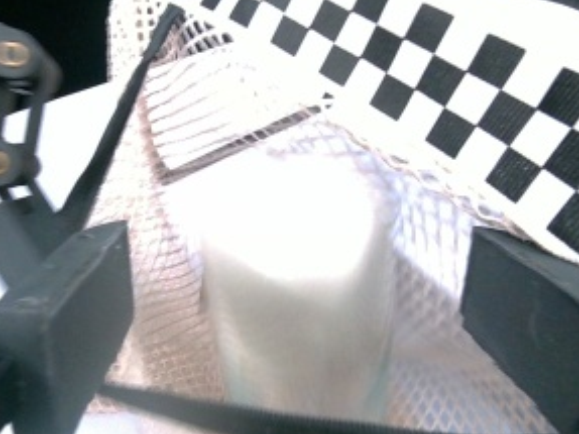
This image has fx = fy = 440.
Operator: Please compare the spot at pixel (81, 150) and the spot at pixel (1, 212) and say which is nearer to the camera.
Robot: the spot at pixel (1, 212)
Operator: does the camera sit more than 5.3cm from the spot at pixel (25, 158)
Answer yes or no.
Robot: yes
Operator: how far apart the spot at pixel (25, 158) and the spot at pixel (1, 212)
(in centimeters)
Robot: around 1.2cm
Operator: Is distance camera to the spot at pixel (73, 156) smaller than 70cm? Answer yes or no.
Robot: yes
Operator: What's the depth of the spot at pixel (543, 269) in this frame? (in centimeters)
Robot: around 7.1cm
